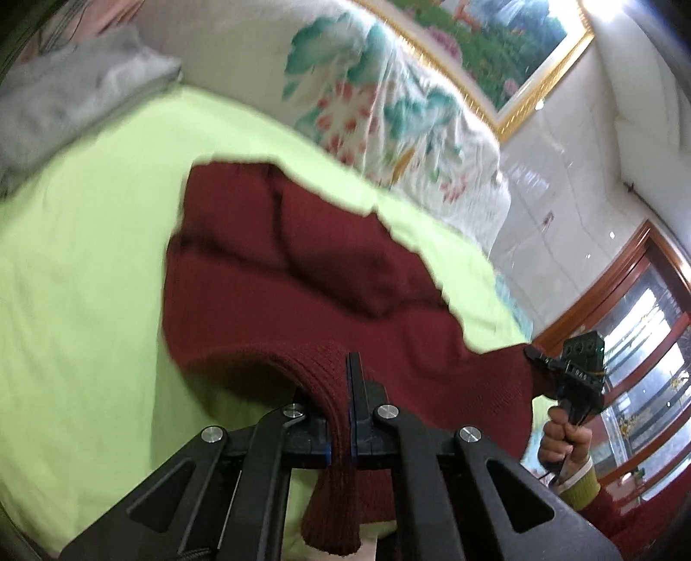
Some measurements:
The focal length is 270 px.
Camera-to-point at (404,282) range, in centimetres?
Answer:
~41.9 cm
What is the depth value of the point at (426,115), in centimetres?
Answer:
~64.5 cm
camera to the point at (468,216) distance pls
Measure in centimetres.
Answer:
~95.9 cm
The point at (343,190): less than 100 cm from camera? Yes or no?
Answer:
Yes
For this image, is the camera closer to the point at (396,153) or not, when compared with the point at (511,222)? Yes or no?
Answer:
Yes
The point at (222,121) and the point at (511,222): distance, in centimetres?
Answer:
~161.4 cm
Are the camera and the point at (222,121) less than 88 cm apart? Yes or no?
Answer:
Yes
How long would a straight line from the point at (468,216) to the point at (404,282) be, in centimetres?
Answer:
~73.5 cm
